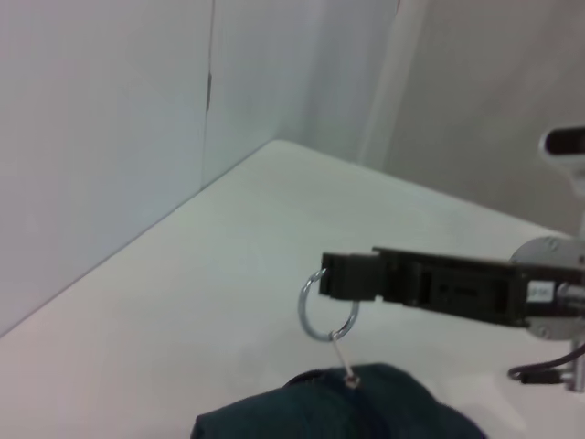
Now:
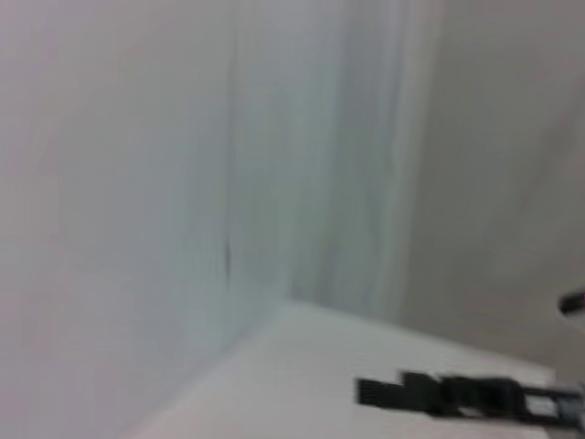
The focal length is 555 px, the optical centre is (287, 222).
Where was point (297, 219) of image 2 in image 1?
[285, 34]
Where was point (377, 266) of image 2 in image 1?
[367, 94]
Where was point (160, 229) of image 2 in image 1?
[116, 37]
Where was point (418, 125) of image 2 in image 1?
out of view
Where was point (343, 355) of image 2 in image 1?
[323, 191]
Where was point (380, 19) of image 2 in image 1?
out of view
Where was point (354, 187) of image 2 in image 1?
out of view
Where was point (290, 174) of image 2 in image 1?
out of view
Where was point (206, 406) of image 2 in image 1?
[175, 238]
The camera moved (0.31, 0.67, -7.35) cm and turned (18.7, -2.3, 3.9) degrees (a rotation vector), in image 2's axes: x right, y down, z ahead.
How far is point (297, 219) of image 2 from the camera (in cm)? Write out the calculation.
Same point in image 1: (285, 34)
Lens distortion: small
Without the rotation = (285, 34) rotated by (-18.7, 2.3, -3.9) degrees = (301, 222)
Disparity in x = 301 − 297 = 4 px, too small to triangulate
Depth by eye ≈ 82.4 cm
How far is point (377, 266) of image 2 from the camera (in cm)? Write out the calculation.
Same point in image 1: (367, 94)
Lens distortion: small
Without the rotation = (367, 94) rotated by (-18.7, 2.3, -3.9) degrees = (385, 271)
Disparity in x = 385 − 377 = 8 px, too small to triangulate
Depth by eye ≈ 127.4 cm
